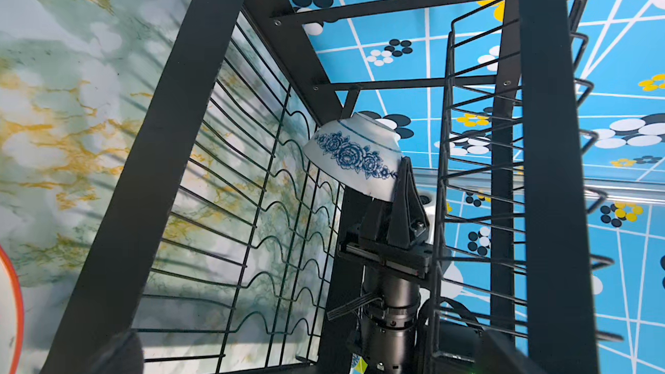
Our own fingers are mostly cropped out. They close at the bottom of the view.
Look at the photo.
> What's the lateral misalignment of the blue-and-white floral bowl at (352,149) relative to the jaws? [mm]
right 50 millimetres
